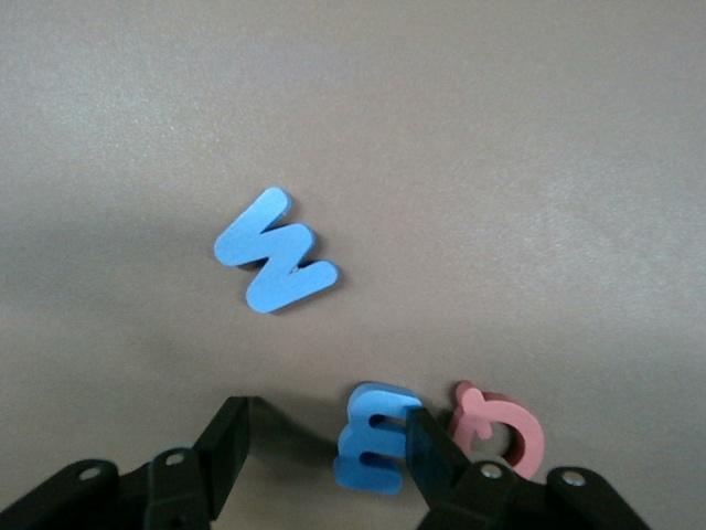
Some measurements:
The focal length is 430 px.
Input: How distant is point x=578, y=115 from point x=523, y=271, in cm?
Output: 5.6 cm
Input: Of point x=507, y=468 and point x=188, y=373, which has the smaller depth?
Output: Point x=507, y=468
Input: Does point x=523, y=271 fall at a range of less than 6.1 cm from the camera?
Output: No
